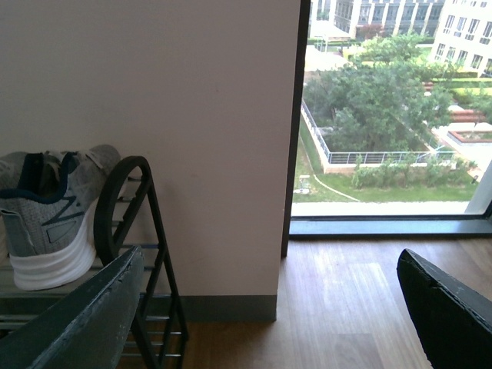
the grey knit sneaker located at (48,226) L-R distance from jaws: left 0.224 meters
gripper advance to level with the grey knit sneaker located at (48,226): 0.189 meters
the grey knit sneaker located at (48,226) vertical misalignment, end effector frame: down 0.132 meters
